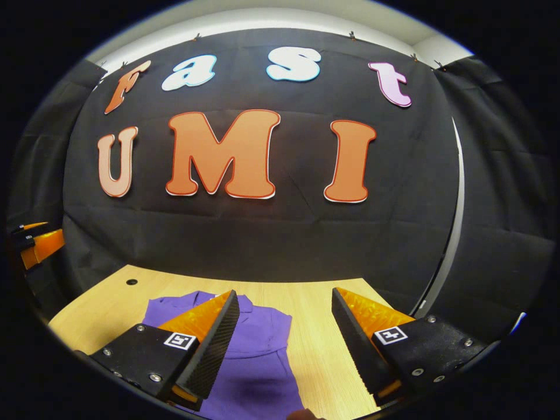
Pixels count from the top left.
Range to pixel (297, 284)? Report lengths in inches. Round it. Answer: Its depth is about 27in.
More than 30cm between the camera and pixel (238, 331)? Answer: yep
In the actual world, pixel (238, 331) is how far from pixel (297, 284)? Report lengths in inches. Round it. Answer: About 14in apart.
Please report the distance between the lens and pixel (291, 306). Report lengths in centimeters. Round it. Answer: Roughly 54cm from the viewpoint.
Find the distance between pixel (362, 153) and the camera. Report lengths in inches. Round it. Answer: The depth is 21in.
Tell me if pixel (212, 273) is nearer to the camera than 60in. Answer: yep
